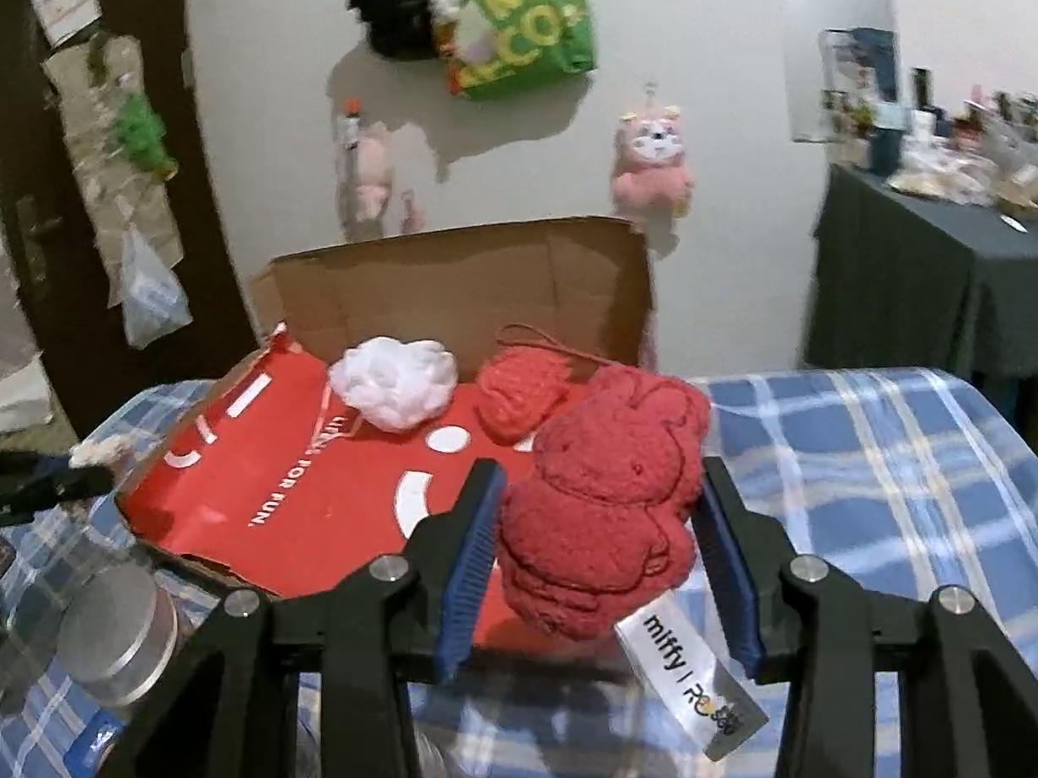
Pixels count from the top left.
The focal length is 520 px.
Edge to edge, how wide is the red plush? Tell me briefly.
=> The red plush measures 4.0 cm across.
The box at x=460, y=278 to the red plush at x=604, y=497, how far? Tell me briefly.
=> The box and the red plush are 32.9 cm apart.
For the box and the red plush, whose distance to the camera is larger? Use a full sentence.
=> Measured from the camera, the farther of the box and the red plush is the box.
